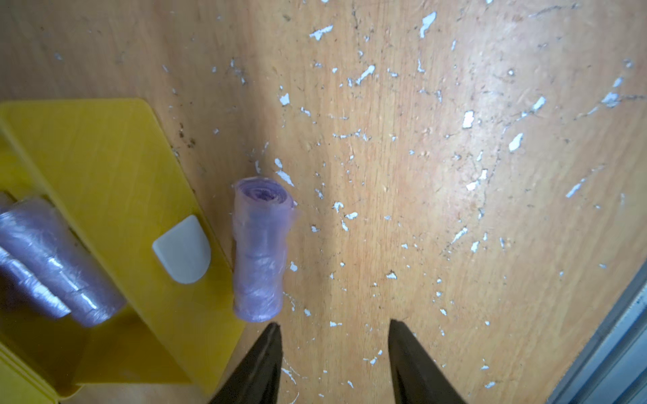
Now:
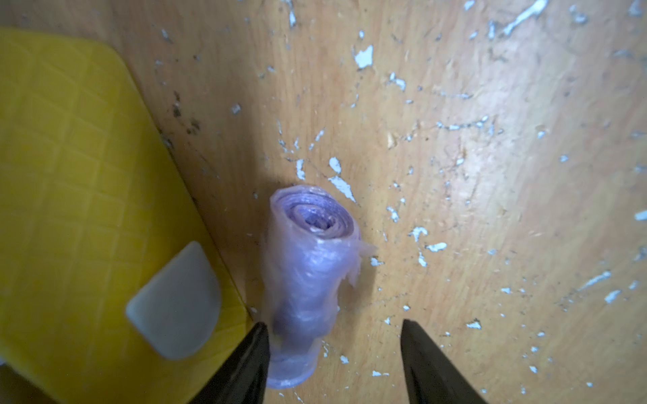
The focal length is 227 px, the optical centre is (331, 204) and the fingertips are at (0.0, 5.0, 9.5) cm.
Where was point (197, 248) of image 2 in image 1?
[194, 219]
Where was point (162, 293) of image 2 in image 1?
[173, 242]
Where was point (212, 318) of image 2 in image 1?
[205, 263]
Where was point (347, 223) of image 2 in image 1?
[284, 197]
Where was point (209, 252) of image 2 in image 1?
[202, 222]
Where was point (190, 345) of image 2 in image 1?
[191, 277]
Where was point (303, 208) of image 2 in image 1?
[256, 189]
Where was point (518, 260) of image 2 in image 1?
[406, 222]
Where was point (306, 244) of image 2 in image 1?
[257, 211]
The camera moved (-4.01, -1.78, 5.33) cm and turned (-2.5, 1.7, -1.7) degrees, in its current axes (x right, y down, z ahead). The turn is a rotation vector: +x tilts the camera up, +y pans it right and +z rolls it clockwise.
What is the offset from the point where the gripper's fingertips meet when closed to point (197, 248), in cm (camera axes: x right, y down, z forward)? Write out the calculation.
In image 1: (194, 219)
Lens distortion: small
With the camera's turn undone = (194, 219) rotated by (2.5, -1.7, 1.7) degrees = (185, 205)
Parallax in y = 205 - 248 = -43 px
Pixels from centre = 205 - 204 = 1 px
Depth = (focal length * move down - pixels from centre * move ahead) / parallax = (227 * (-1.78) - 1 * 5.33) / (-43) = (-404.06 - 5.33) / (-43) = -409.39 / (-43) = 9.5 cm
Right of the camera = (x - centre x) * depth / focal length = (197 - 331) * 9.5 / 227 = -5.6 cm
Down from the camera = (y - centre y) * depth / focal length = (248 - 204) * 9.5 / 227 = 1.8 cm
Offset = (right, down, depth) - fingertips = (-5.6, 1.8, 9.5) - (0.0, 5.0, 9.5) = (-5.6, -3.2, 0.0) cm
Would closing now pinch that exact spot? no
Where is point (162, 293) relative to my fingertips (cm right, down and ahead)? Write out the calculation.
In image 1: (173, 242)
Lens distortion: small
With the camera's turn undone = (173, 242) rotated by (2.5, -1.7, 1.7) degrees = (163, 228)
Parallax in y = 228 - 293 = -65 px
Pixels from centre = 228 - 204 = 24 px
Depth = (focal length * move down - pixels from centre * move ahead) / parallax = (227 * (-1.78) - 24 * 5.33) / (-65) = (-404.06 - 127.92) / (-65) = -531.98 / (-65) = 8.2 cm
Right of the camera: about -6.1 cm
Down from the camera: about 3.0 cm
Offset = (right, down, depth) - fingertips = (-6.1, 3.0, 8.2) - (0.0, 5.0, 9.5) = (-6.1, -2.0, -1.3) cm
Would closing now pinch that exact spot? no
